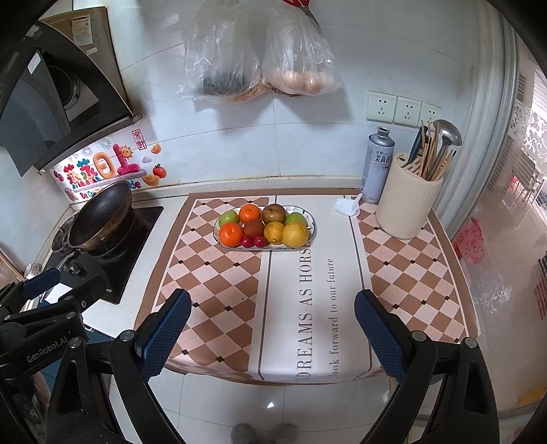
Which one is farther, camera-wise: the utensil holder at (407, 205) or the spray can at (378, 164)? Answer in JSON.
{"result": "spray can"}

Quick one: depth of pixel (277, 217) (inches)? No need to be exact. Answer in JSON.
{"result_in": 21}

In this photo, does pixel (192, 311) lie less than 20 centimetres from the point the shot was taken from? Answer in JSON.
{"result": false}

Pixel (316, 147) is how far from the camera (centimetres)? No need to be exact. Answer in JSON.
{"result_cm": 60}

